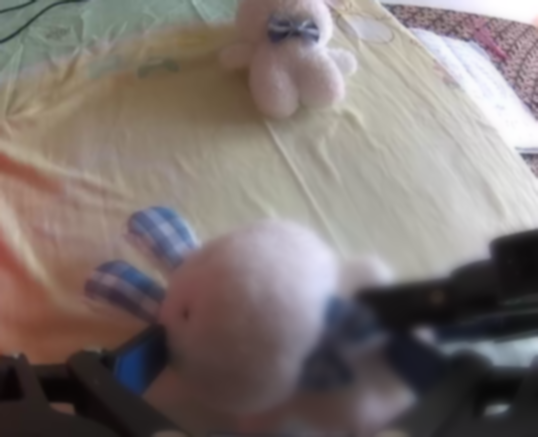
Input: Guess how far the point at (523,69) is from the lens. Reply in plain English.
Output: That's 65.1 cm.
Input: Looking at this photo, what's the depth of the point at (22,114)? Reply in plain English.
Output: 24.6 cm, roughly.
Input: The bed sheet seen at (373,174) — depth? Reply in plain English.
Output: It's 25.6 cm away.
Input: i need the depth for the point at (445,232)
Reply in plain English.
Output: That's 23.7 cm.
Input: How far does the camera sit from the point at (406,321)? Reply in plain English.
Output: The point at (406,321) sits about 11.8 cm away.
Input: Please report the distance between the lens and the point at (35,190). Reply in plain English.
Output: It's about 22.1 cm away.
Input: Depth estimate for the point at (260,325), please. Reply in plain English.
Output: Around 11.4 cm.
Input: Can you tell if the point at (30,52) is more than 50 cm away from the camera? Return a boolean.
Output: False
